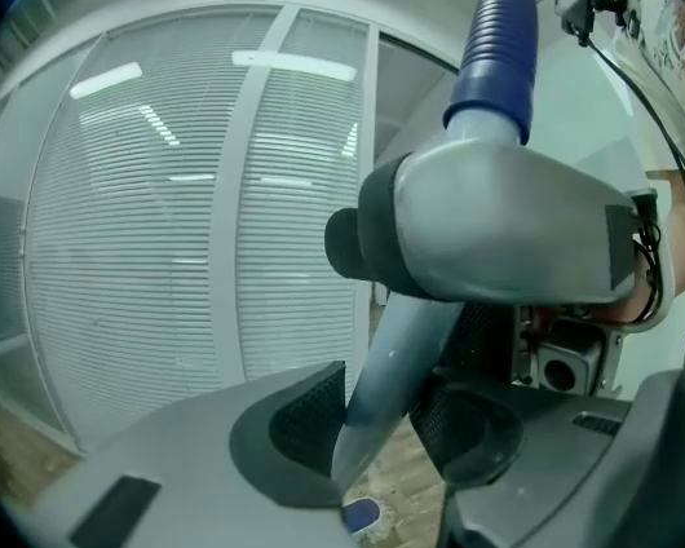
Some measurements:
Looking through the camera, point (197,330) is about 23.0 in away.
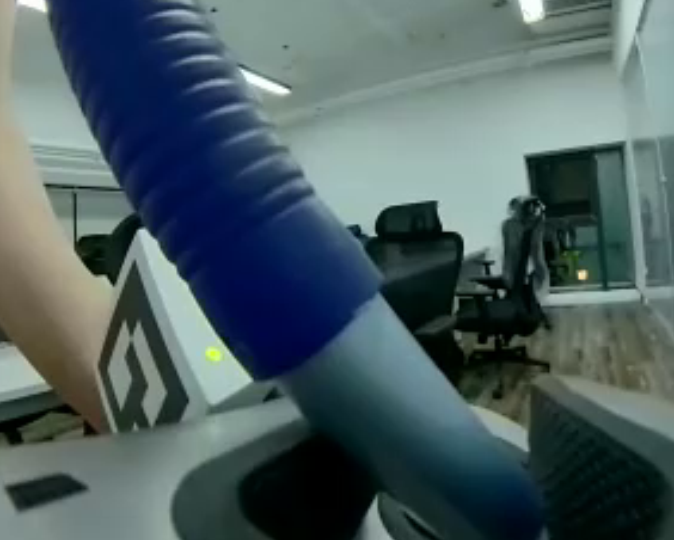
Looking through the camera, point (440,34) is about 146.8 in away.
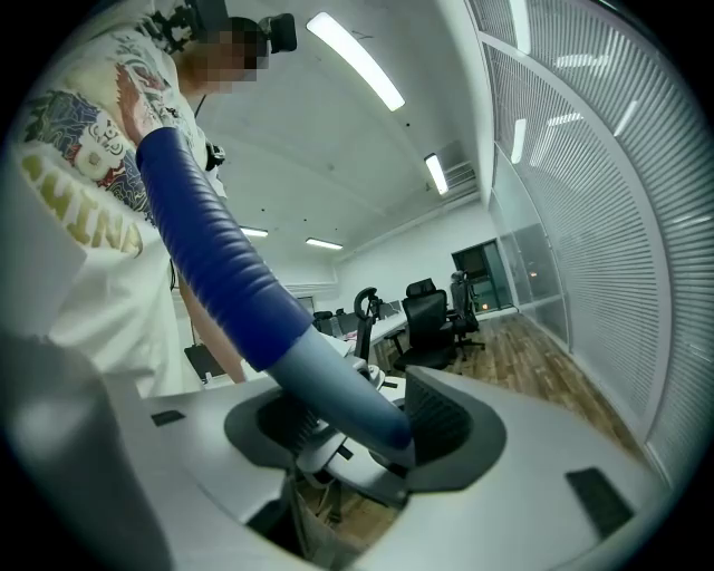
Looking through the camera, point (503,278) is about 135.9 in away.
